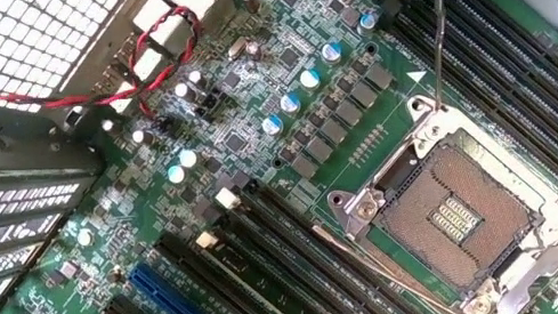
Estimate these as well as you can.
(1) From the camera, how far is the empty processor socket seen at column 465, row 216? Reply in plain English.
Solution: The range from the camera to the empty processor socket seen at column 465, row 216 is 20.6 cm.
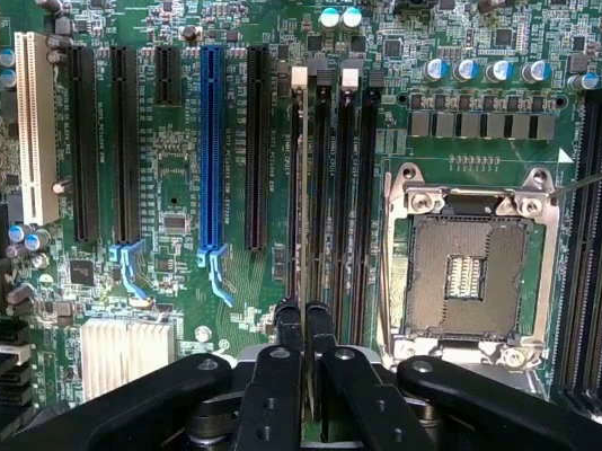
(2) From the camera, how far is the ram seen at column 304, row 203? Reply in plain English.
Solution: The range from the camera to the ram seen at column 304, row 203 is 19.7 cm.
